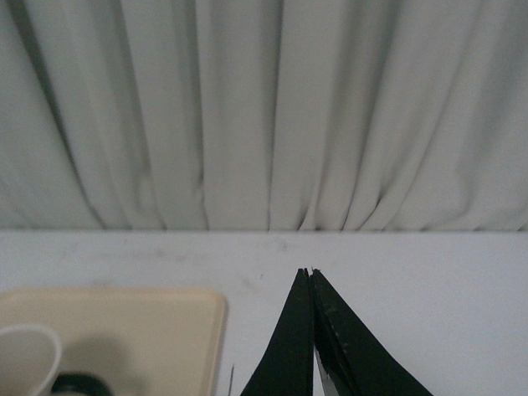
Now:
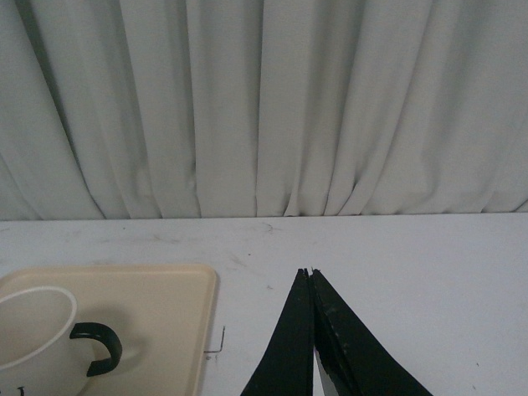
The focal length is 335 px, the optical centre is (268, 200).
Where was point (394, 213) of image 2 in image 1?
[421, 230]
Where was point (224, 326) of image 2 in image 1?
[233, 364]
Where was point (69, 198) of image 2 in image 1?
[66, 208]
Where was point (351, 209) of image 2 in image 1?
[373, 225]
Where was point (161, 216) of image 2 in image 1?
[165, 228]
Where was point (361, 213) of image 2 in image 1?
[384, 229]
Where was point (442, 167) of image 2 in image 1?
[479, 182]
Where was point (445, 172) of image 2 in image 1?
[482, 188]
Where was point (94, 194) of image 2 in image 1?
[94, 204]
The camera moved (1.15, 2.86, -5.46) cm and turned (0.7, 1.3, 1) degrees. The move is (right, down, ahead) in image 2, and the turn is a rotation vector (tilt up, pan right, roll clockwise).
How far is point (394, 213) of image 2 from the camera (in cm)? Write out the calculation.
Match in image 1: (421, 230)
Lens distortion: small
Without the rotation = (421, 230) rotated by (-0.7, -1.3, -1) degrees = (413, 231)
Disparity in x = 413 − 394 = 19 px
Pixels from centre = 413 − 268 = 145 px
Depth = (focal length × move right − pixels from centre × move ahead) / disparity = (335 × 1.15 − 145 × (-5.46)) / 19 = (385.25 − (-791.7)) / 19 = 1176.95 / 19 = 61.9 cm
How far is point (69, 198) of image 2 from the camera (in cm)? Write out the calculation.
Match in image 1: (66, 208)
Lens distortion: small
Without the rotation = (66, 208) rotated by (-0.7, -1.3, -1) degrees = (56, 216)
Disparity in y = 216 − 198 = 18 px
Pixels from centre = 216 − 200 = 16 px
Depth = (focal length × move down − pixels from centre × move ahead) / disparity = (335 × 2.86 − 16 × (-5.46)) / 18 = (958.1 − (-87.36)) / 18 = 1045.46 / 18 = 58.1 cm
